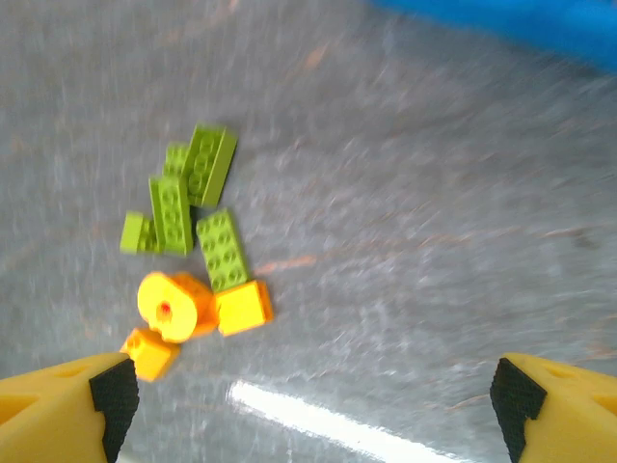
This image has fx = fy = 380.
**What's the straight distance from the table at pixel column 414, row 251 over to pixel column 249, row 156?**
About 6.2 in.

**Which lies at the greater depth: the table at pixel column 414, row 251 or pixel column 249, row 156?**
Pixel column 249, row 156.

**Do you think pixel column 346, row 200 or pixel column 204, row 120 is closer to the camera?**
Pixel column 346, row 200.

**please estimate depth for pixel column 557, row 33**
About 8.3 in.

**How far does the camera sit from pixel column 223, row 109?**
About 13.4 in.

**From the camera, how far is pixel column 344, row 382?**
About 10.5 in.

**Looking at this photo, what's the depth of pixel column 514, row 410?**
About 3.3 in.

